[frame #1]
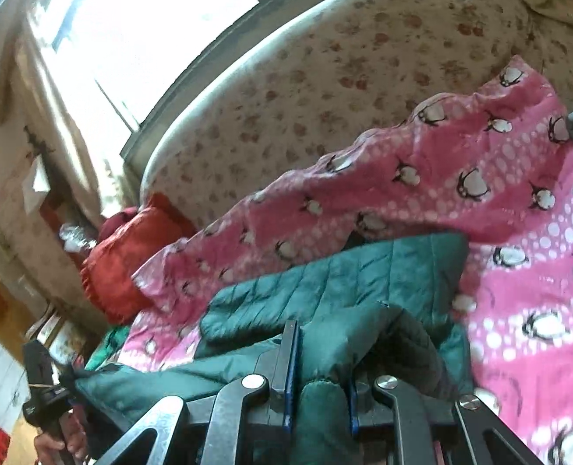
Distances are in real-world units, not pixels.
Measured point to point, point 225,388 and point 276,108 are 21.7 inches apart.
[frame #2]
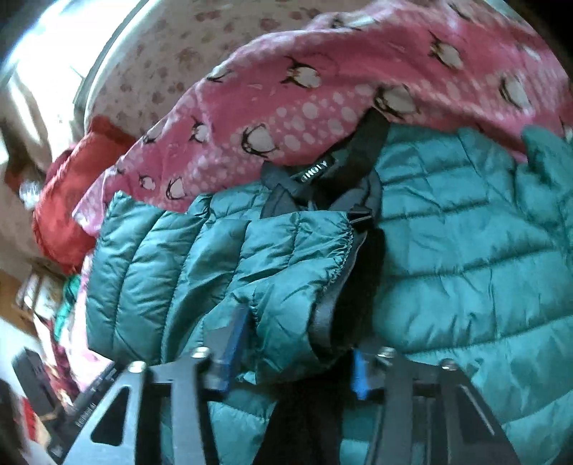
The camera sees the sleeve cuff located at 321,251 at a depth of 5.0 inches.
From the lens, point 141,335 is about 4.9 inches away.
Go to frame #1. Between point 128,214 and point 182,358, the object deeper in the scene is point 128,214.
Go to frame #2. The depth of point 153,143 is 12.4 inches.
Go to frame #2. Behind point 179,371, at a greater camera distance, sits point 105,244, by 3.2 inches.
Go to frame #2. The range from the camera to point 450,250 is 4.8 inches.
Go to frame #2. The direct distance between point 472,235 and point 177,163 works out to 16.7 inches.
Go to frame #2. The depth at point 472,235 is 4.5 inches.
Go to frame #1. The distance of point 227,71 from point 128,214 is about 23.4 inches.
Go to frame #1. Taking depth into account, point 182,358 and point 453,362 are 22.8 inches apart.
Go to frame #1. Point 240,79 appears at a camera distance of 22.0 inches.
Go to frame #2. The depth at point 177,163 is 13.3 inches.
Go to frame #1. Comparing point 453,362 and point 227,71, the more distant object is point 227,71.
